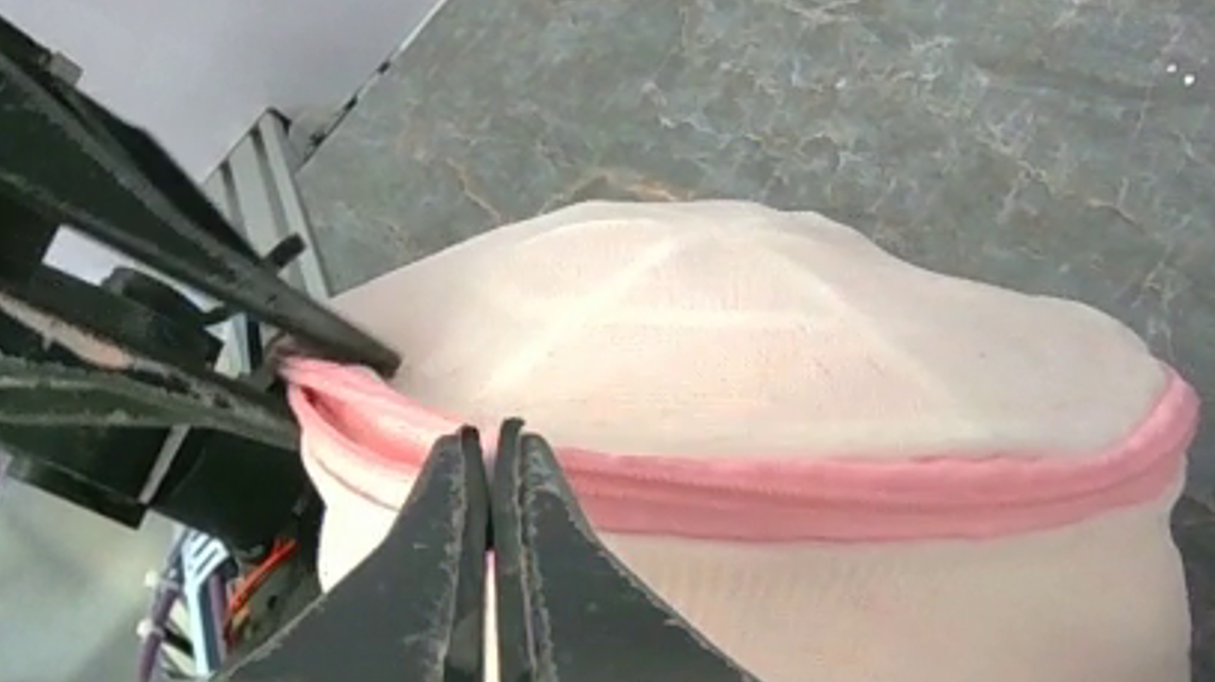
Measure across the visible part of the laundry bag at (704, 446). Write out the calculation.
Physical size ≈ 12.5 cm
Opposite edges: (303, 433), (1184, 462)
Size in the image = √((1184 - 303)² + (462 - 433)²) = 881 px
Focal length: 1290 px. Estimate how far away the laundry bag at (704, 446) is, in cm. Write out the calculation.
Depth = focal length × physical size / size in the image = 1290 × 12.5 / 881 = 18.3 cm
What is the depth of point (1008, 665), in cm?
17.9
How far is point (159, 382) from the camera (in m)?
0.198
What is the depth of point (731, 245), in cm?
19.8
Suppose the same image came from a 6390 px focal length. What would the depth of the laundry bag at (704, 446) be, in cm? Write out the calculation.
Depth = focal length × physical size / size in the image = 6390 × 12.5 / 881 = 90.7 cm
